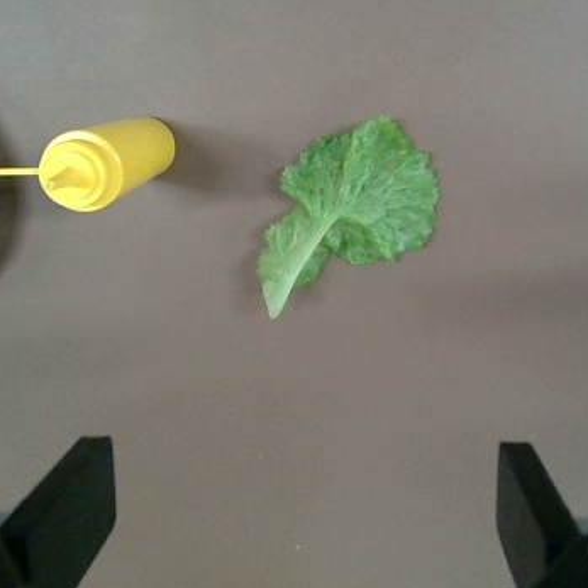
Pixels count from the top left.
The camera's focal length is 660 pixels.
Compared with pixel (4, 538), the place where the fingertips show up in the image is higher.
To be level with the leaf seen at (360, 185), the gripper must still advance 35.0 centimetres.
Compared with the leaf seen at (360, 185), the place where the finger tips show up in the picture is lower.
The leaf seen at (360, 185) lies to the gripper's right.
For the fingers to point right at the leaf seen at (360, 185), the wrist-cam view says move up.
